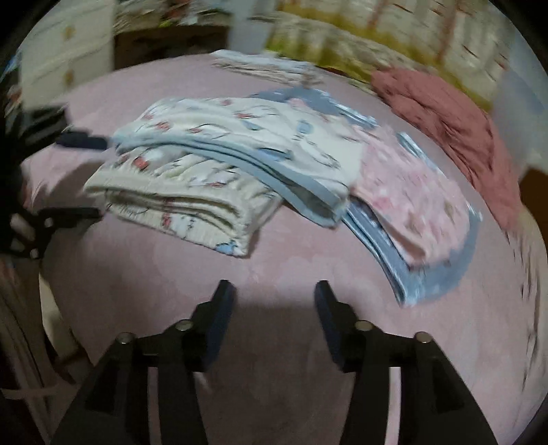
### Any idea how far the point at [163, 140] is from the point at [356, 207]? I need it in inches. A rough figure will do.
8 in

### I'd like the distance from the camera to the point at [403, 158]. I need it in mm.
287 mm

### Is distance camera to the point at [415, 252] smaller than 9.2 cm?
no

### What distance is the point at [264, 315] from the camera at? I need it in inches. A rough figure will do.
5 in

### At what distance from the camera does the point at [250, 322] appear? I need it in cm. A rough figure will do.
12 cm

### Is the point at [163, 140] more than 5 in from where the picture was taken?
yes

